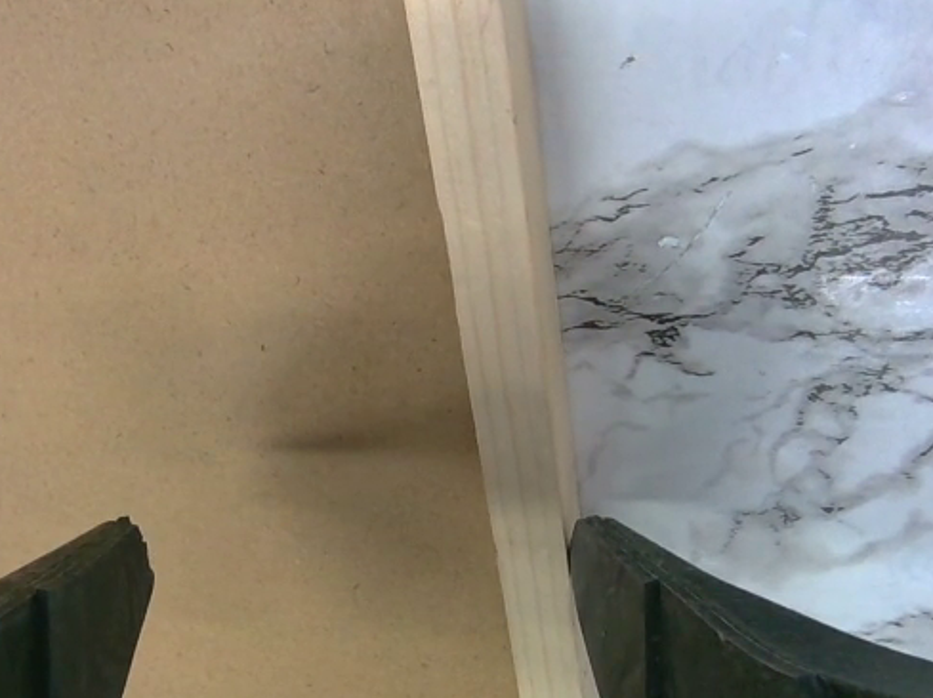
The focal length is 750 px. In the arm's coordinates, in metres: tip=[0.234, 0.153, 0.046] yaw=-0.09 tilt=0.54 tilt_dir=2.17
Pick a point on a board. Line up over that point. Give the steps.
Board: pixel (98, 264)
Where the gripper would land: (406, 471)
Error right in the picture ≈ -0.075 m
Error up in the picture ≈ 0.043 m
Picture right, in the arm's axes = (cos(yaw), sin(yaw)) = (cos(-0.09), sin(-0.09)) = (0.996, -0.090)
Picture up, in the arm's axes = (-sin(yaw), cos(yaw)) = (0.090, 0.996)
Move = error right · picture right + error up · picture up = -0.075 · (0.996, -0.090) + 0.043 · (0.090, 0.996) = (-0.071, 0.050) m
New position = tip + move = (0.234, 0.153) + (-0.071, 0.050) = (0.163, 0.203) m
Length of the move = √((-0.071)² + 0.050²) = 0.087 m
Lined up before the move (within 0.02 m)? 0.087 ≥ 0.02, so no
